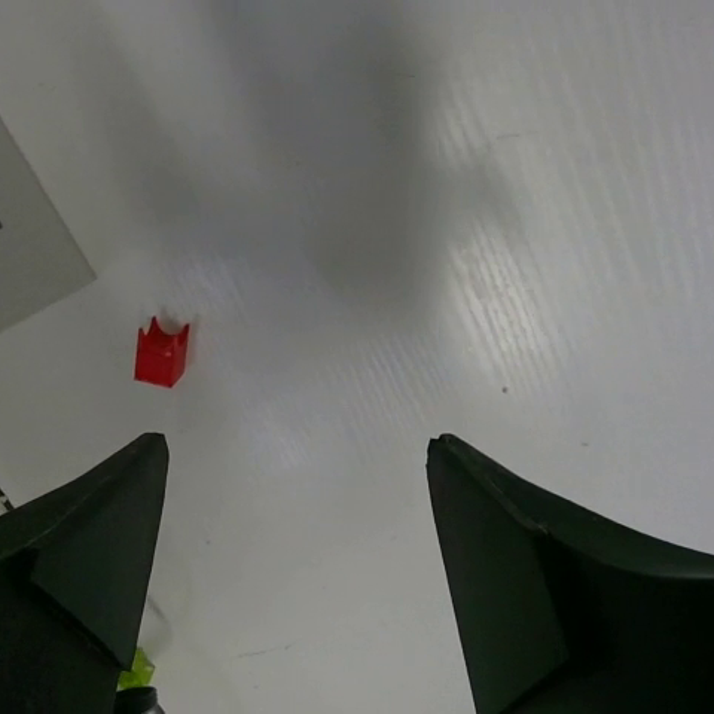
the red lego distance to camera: 23.0 cm
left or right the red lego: Left
